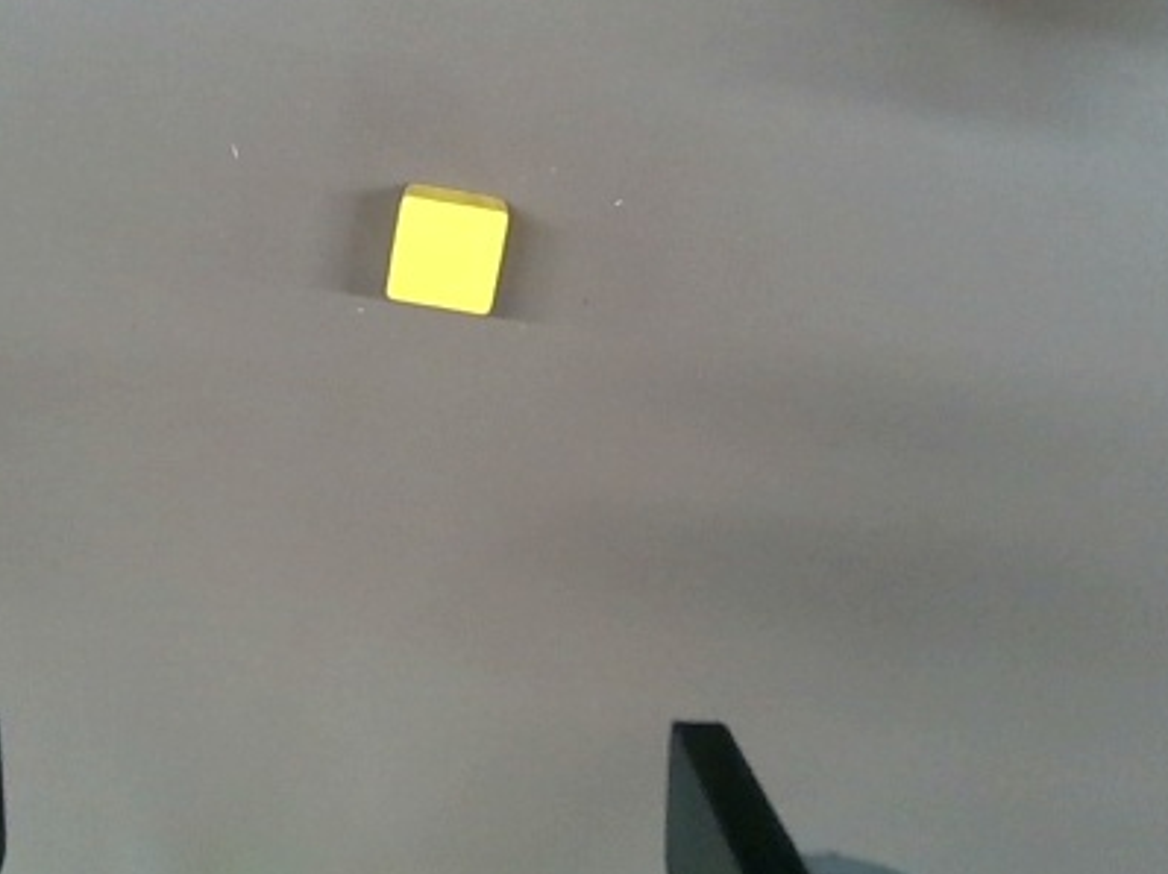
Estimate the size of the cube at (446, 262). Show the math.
True size ~ 5.4 cm
Edge pixels: (439, 308), (458, 192)
Apparent size = sqrt((458 - 439)**2 + (308 - 192)**2) = 118 px
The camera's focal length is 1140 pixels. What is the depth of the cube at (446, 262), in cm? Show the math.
Depth = focal length * true size / apparent size = 1140 * 5.4 / 118 = 52.2 cm
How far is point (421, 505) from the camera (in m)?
0.611
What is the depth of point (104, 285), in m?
0.586
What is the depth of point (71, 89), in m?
0.561
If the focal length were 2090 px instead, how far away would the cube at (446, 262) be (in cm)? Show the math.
Depth = focal length * true size / apparent size = 2090 * 5.4 / 118 = 95.6 cm
